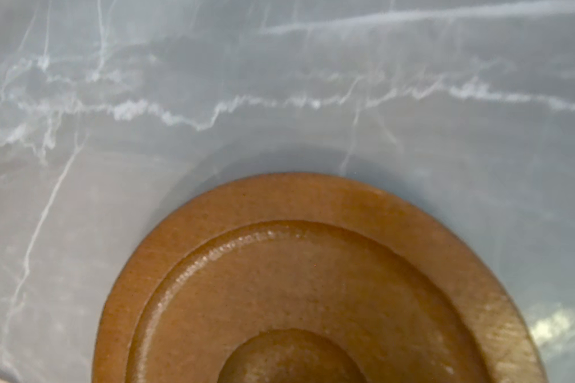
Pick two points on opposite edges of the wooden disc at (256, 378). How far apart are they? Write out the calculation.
Physical size ≈ 11.0 cm
Opposite edges: (93, 378), (544, 378)
Apparent size = 544 − 93 = 451 px
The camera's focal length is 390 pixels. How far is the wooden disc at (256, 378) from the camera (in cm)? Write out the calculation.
Depth = focal length × physical size ÷ apparent size = 390 × 11.0 ÷ 451 = 9.5 cm
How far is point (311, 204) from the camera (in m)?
0.092
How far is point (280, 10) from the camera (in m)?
0.098
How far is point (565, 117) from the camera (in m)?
0.083
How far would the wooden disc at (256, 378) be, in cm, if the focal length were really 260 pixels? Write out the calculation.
Depth = focal length × physical size ÷ apparent size = 260 × 11.0 ÷ 451 = 6.3 cm
